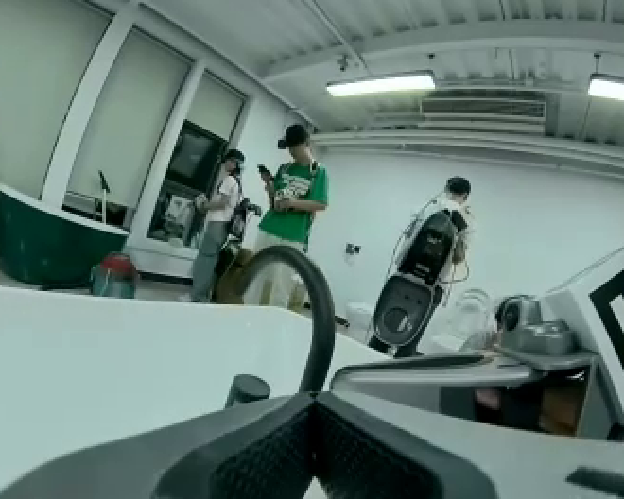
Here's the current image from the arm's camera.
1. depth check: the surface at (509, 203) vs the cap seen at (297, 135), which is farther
The surface at (509, 203)
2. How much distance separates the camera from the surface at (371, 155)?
396 centimetres
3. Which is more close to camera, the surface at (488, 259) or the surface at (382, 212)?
The surface at (488, 259)
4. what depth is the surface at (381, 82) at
249 centimetres
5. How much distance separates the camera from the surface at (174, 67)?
277 centimetres
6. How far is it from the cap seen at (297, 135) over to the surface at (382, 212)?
203 centimetres
